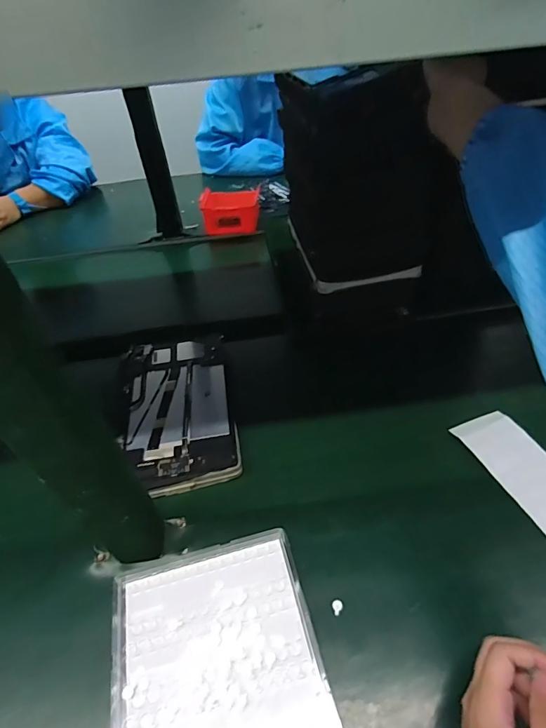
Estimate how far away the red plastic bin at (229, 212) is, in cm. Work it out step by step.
Opposite edges: (199, 208), (259, 208)
True size ≈ 13.6 cm
Size in the image = 259 - 199 = 60 px
Focal length ≈ 400 px
Distance = focal length × true size / size in the image = 400 × 13.6 / 60 = 90.7 cm
